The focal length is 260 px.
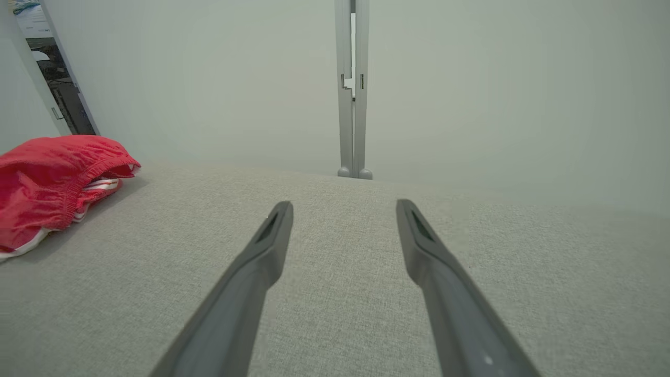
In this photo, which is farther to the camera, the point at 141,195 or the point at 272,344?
the point at 141,195

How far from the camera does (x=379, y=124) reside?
0.698 m

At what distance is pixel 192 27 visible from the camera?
70.4cm

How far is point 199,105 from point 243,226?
2.189 ft

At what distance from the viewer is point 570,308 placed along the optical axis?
21.2cm

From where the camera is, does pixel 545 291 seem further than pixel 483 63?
No

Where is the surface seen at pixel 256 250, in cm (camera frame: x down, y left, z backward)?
(2.0, 2.5, -8.4)

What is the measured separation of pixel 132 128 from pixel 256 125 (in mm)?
530

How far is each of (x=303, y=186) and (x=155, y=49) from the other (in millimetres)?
734

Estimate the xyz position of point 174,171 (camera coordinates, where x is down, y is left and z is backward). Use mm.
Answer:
(-33, 312, -501)

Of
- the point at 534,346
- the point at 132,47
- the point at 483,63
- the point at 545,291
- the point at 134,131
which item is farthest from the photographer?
the point at 134,131

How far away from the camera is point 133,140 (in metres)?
0.971

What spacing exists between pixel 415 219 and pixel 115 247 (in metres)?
0.359

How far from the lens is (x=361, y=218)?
1.083ft

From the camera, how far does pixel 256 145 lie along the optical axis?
0.835 m

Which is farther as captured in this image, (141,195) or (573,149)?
(573,149)

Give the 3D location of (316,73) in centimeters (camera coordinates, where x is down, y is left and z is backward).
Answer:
(-30.3, 4.7, -67.9)

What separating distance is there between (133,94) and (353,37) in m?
0.779

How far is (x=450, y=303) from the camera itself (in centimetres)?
6.5

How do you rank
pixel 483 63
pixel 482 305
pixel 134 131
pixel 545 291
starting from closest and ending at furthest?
pixel 482 305 → pixel 545 291 → pixel 483 63 → pixel 134 131

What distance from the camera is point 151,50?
2.528ft

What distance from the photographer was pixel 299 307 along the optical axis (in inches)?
8.74

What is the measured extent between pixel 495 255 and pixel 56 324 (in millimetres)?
426
